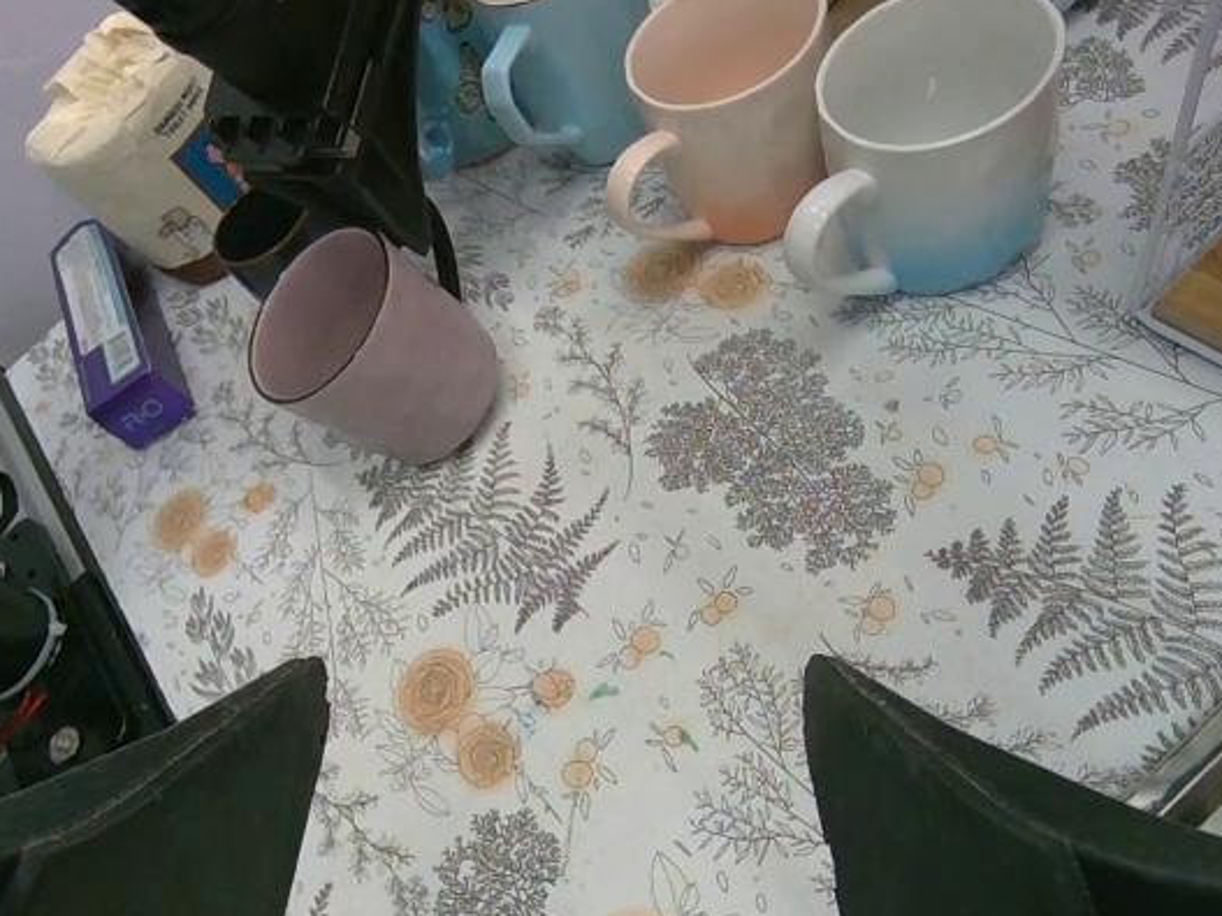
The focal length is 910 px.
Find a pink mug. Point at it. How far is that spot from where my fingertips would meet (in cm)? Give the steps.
Where the fingertips would meet: pixel (562, 677), depth ≈ 14.9 cm
Pink mug: pixel (367, 351), depth ≈ 39.1 cm
Forward = object depth - fingertip depth = 39.1 - 14.9 = 24.2 cm
Right of the fingertips ≈ -8.6 cm
Down from the fingertips ≈ -10.9 cm
Total distance = sqrt(forward^2 + right^2 + down^2) = sqrt(24.2^2 + (-8.6)^2 + (-10.9)^2) = 27.9 cm
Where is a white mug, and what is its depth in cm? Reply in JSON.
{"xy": [937, 91], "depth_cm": 38.3}
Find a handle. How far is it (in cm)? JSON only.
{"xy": [634, 161], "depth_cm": 38.6}
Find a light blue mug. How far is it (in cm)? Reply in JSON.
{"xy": [553, 68], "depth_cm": 43.9}
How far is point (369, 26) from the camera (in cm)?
35.6
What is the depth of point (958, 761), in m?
0.097
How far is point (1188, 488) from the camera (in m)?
0.323
